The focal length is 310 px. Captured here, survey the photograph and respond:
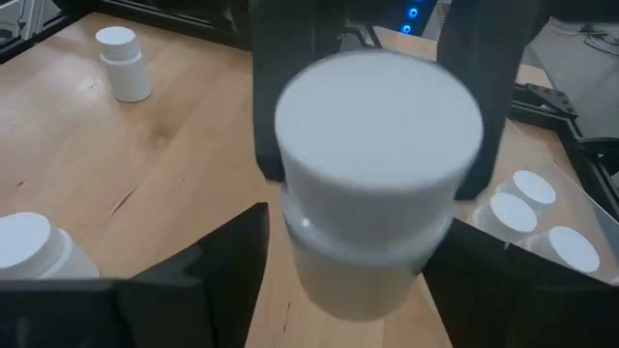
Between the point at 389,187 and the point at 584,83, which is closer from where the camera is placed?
the point at 389,187

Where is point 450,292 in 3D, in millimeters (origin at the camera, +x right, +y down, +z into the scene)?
(37, 31, 82)

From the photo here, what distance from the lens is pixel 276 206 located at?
29.8cm

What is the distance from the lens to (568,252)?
0.738 ft

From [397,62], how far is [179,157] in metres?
0.291

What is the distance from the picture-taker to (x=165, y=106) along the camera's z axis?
1.185ft

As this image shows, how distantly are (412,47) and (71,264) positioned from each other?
21.49 inches

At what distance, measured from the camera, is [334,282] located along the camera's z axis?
0.245ft

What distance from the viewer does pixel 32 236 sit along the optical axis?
0.178m

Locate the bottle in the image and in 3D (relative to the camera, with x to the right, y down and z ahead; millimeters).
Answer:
(376, 126), at (12, -9, 57)

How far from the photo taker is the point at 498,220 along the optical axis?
0.782ft

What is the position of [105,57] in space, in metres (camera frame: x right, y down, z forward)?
(-0.207, -0.118, 0.319)

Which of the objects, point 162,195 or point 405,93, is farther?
point 162,195

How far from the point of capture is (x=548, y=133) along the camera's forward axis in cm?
44.9

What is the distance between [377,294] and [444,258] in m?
0.021

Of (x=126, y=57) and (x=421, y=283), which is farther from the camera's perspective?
(x=126, y=57)

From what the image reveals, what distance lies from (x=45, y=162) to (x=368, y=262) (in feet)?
1.118

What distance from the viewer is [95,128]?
325 mm
